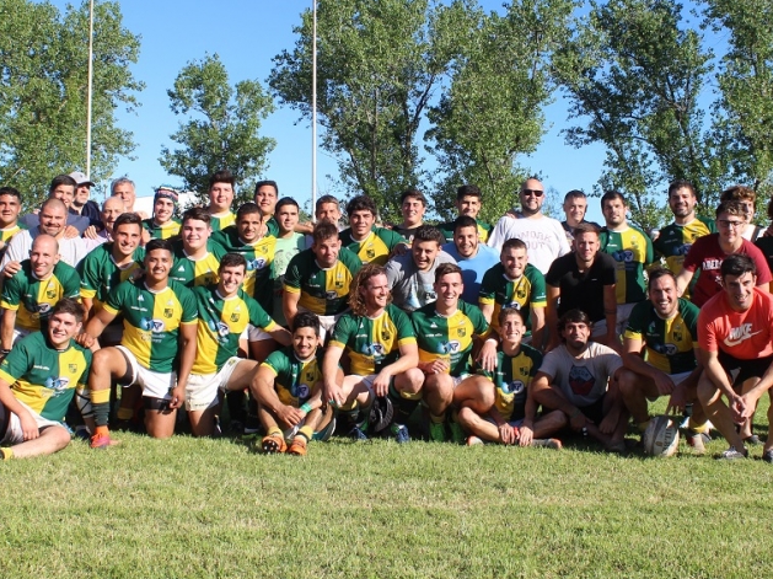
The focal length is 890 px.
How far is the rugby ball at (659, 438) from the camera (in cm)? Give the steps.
Edge pixels: (663, 414), (663, 457)
Actual size ≈ 29.8 cm
Size in pixels = 457 - 414 = 43 px
Depth = focal length * actual size / size in pixels = 890 * 29.8 / 43 = 616.8 cm
